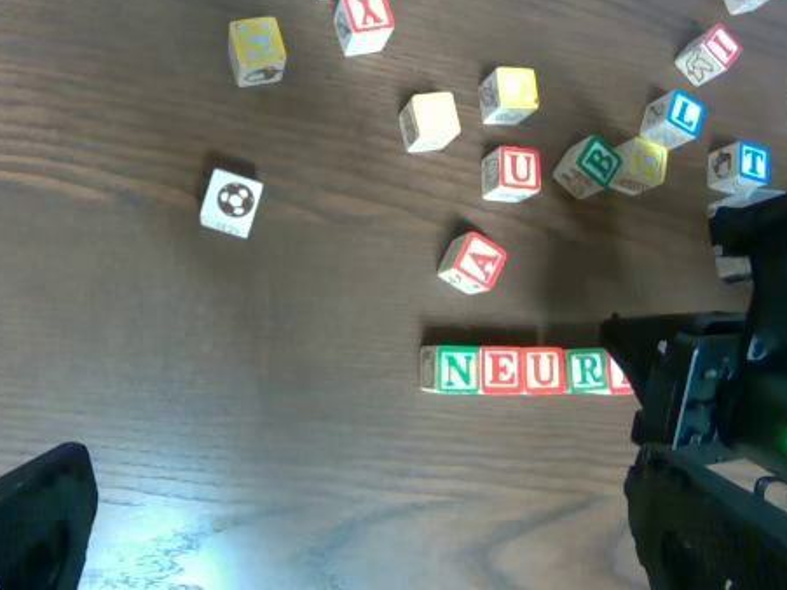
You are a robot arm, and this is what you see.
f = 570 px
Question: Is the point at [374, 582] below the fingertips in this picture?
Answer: yes

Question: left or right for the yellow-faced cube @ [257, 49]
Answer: left

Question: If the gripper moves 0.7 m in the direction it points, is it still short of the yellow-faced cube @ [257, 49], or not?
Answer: no

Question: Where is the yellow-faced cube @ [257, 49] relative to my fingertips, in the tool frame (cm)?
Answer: left: 6.3 cm, up: 4.4 cm, forward: 31.1 cm

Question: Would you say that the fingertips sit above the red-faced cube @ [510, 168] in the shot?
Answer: no

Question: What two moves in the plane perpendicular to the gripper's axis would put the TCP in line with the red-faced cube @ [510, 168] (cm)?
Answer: right: 10.5 cm, down: 3.2 cm

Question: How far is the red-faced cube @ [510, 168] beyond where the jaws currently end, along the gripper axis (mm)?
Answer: ~311 mm

